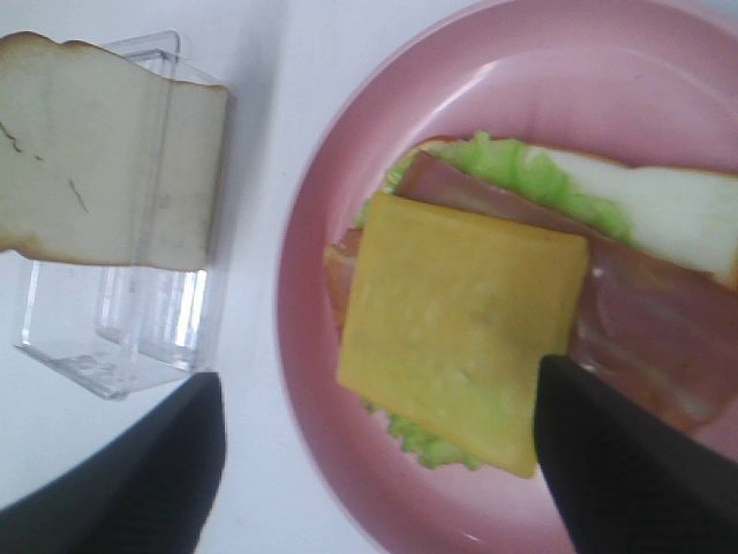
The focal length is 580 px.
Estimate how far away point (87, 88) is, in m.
0.266
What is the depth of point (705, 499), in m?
0.069
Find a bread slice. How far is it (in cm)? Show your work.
Pixel: (81, 109)
Edge pixels: (90, 264), (115, 54)
Size in pixels = √((115 − 90)² + (264 − 54)²) = 211 px
Real size ≈ 10.0 cm
Depth = focal length × real size ÷ size in pixels = 580 × 10.0 ÷ 211 = 27.5 cm
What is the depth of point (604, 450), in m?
0.090
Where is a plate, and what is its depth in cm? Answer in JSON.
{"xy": [629, 81], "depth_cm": 19.1}
